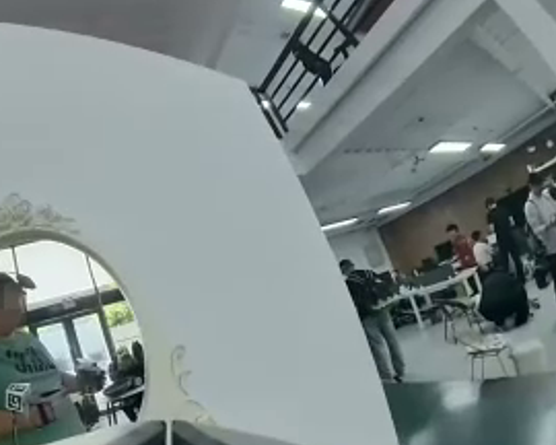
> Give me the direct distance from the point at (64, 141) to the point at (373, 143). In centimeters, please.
347.1 centimetres
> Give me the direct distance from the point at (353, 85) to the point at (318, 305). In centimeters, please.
248.7 centimetres
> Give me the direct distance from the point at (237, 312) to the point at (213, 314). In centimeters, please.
7.0 centimetres
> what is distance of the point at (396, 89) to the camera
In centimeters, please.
263.0 centimetres
